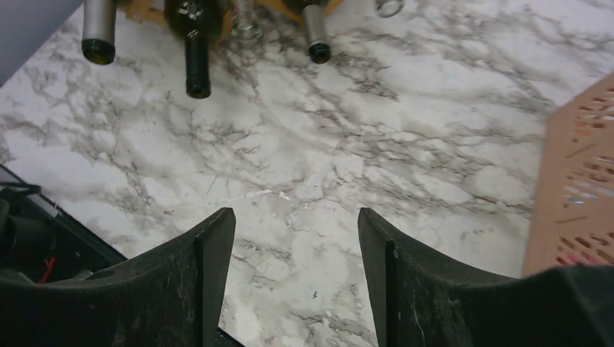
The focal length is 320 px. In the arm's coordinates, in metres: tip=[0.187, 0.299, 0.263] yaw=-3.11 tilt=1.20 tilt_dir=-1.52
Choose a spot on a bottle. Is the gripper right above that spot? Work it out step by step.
Bottle: at (195, 16)
Where the gripper would land: (319, 255)
Error right in the image ≈ -0.146 m
Error up in the image ≈ 0.285 m
Image right, in the arm's axes = (cos(yaw), sin(yaw)) = (cos(-3.11), sin(-3.11)) = (-1.000, -0.032)
Image up, in the arm's axes = (-sin(yaw), cos(yaw)) = (0.032, -1.000)
Move = error right × image right + error up × image up = -0.146 × (-1.000, -0.032) + 0.285 × (0.032, -1.000) = (0.155, -0.280) m
Target = tip + move = (0.187, 0.299) + (0.155, -0.280) = (0.342, 0.019) m
Distance to move = √(0.155² + (-0.280)²) = 0.320 m
Lined up (within 0.02 m)? 0.320 ≥ 0.02, so no
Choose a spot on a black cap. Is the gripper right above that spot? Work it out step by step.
Black cap: at (96, 48)
Where the gripper would land: (319, 255)
Error right in the image ≈ -0.210 m
Error up in the image ≈ 0.190 m
Image right, in the arm's axes = (cos(yaw), sin(yaw)) = (cos(-3.11), sin(-3.11)) = (-1.000, -0.032)
Image up, in the arm's axes = (-sin(yaw), cos(yaw)) = (0.032, -1.000)
Move = error right × image right + error up × image up = -0.210 × (-1.000, -0.032) + 0.190 × (0.032, -1.000) = (0.216, -0.183) m
Target = tip + move = (0.187, 0.299) + (0.216, -0.183) = (0.403, 0.116) m
Distance to move = √(0.216² + (-0.183)²) = 0.283 m
Lined up (within 0.02 m)? 0.283 ≥ 0.02, so no
